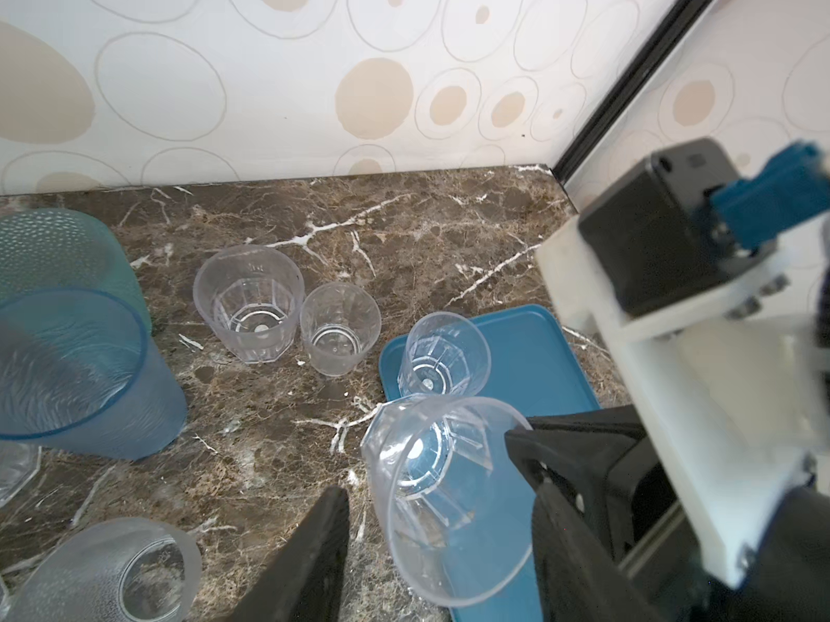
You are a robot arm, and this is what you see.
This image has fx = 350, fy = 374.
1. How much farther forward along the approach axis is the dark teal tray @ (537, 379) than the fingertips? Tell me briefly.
Approximately 308 millimetres.
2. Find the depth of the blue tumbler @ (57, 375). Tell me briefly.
The blue tumbler @ (57, 375) sits about 245 millimetres away.
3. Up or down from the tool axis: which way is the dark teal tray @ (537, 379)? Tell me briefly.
Move down.
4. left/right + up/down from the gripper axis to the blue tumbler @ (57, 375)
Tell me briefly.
It's 265 millimetres left and 63 millimetres down.
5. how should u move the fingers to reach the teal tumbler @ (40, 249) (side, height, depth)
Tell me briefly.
Approximately 292 millimetres left, 7 millimetres up and 186 millimetres forward.
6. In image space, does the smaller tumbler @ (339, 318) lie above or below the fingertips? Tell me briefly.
In the picture, the smaller tumbler @ (339, 318) is above the fingertips.
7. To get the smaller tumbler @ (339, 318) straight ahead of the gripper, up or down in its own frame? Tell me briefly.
It's down in the gripper's frame.
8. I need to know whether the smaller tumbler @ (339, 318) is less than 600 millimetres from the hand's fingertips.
Yes
